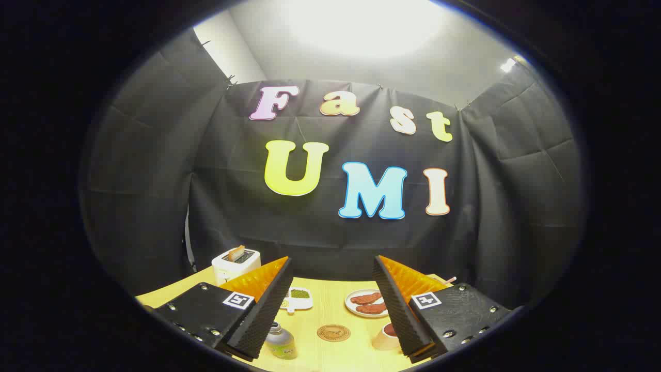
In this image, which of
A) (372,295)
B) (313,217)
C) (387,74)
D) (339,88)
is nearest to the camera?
(372,295)

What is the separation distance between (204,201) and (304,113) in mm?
771

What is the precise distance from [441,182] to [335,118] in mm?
689

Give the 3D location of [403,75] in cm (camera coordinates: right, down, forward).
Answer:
(58.3, -116.9, 103.2)

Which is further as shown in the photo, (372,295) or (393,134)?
(393,134)

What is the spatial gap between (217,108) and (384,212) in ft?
4.18

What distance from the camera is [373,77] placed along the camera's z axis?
1.00m

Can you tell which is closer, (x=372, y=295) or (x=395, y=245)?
(x=372, y=295)

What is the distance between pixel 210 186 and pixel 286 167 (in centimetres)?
44.8

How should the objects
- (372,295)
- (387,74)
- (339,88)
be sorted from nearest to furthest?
(372,295) → (339,88) → (387,74)

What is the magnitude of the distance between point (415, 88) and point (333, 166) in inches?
42.41

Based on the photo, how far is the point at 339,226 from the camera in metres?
0.74

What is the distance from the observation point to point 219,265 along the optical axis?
37.7cm

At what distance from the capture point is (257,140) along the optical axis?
76.8 centimetres

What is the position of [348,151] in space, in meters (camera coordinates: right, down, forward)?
(0.060, -0.228, 0.787)

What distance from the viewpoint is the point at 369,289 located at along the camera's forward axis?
0.54 m

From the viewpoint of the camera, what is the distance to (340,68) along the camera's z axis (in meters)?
1.00

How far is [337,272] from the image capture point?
709 mm

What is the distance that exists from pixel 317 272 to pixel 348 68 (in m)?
1.61

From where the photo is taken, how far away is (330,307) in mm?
434

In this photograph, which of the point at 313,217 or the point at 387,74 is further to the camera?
the point at 387,74

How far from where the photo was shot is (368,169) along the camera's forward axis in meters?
0.78

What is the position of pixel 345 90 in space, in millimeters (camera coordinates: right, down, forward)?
(53, -700, 841)
